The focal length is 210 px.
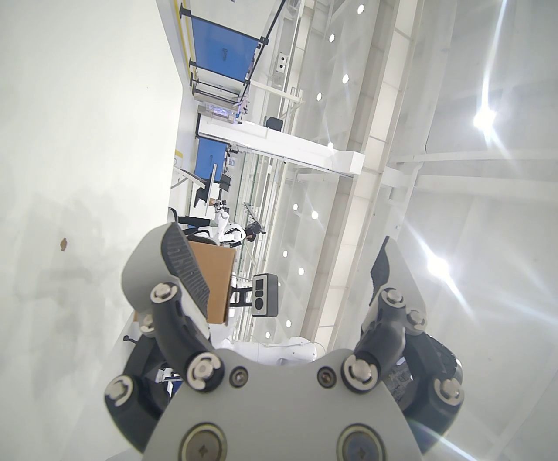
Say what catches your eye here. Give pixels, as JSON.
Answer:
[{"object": "carton", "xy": [215, 270]}]

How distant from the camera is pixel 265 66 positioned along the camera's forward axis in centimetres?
533.8

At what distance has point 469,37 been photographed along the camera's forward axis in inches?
114.79

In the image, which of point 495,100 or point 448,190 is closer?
point 495,100

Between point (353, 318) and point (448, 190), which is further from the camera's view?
point (353, 318)

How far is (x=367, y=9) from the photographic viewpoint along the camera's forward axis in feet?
14.562

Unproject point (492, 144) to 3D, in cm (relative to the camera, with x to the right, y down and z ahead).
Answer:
(316.0, -130.5, 292.4)

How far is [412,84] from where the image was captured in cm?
431.7

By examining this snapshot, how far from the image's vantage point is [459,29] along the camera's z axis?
303.4cm

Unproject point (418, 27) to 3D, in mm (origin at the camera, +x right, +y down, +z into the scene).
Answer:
(2746, -4187, 3873)

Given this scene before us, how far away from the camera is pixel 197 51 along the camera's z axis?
311.4 cm

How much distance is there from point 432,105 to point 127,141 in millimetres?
5345

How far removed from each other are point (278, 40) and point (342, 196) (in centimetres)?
444.0

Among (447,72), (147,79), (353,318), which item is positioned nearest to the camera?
(147,79)

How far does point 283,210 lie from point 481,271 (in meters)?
5.181

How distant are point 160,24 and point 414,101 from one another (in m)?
5.551

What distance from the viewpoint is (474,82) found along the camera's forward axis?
9.934 ft

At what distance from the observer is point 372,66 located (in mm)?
4634
